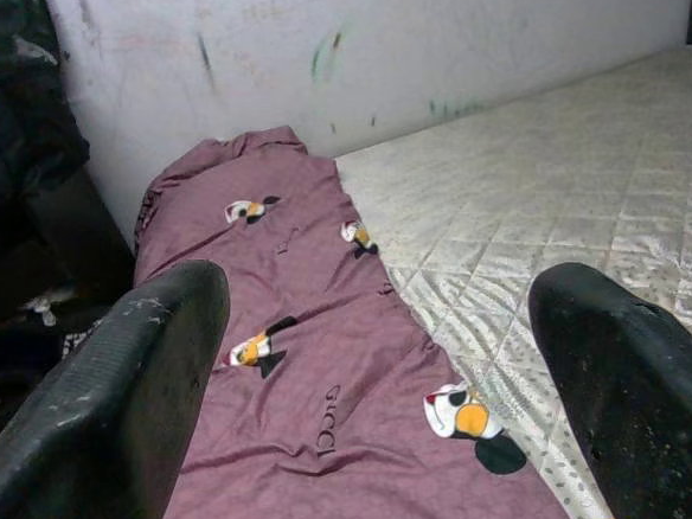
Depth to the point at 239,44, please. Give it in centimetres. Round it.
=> 119 cm
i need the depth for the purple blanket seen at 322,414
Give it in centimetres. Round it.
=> 57 cm
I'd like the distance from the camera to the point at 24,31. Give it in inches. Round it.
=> 40 in
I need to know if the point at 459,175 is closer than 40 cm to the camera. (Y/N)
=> N
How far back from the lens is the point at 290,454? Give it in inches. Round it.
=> 21 in
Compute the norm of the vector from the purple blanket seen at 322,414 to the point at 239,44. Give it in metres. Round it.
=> 0.97 m
